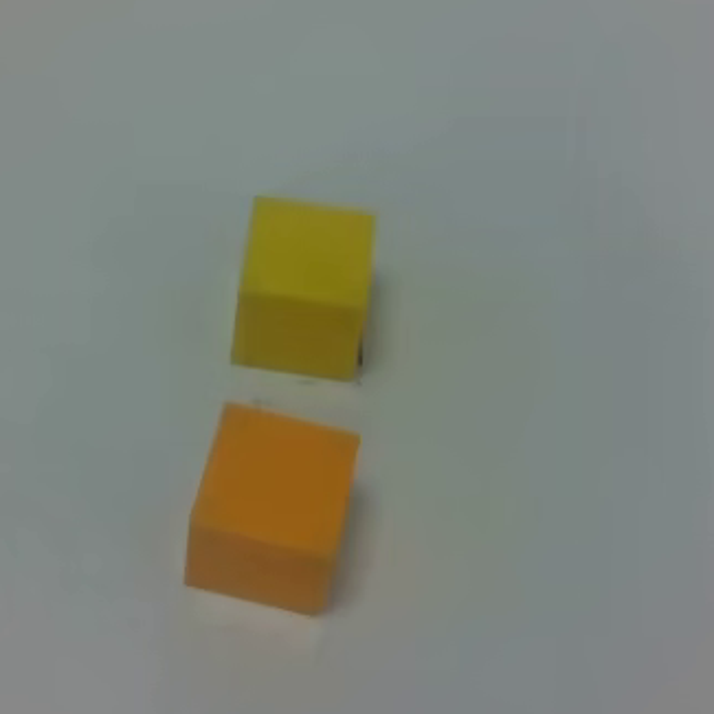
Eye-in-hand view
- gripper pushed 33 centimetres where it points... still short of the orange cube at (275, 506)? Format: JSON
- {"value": false}
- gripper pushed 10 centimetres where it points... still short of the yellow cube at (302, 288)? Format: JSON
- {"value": true}
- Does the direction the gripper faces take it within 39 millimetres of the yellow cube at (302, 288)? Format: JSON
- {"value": false}
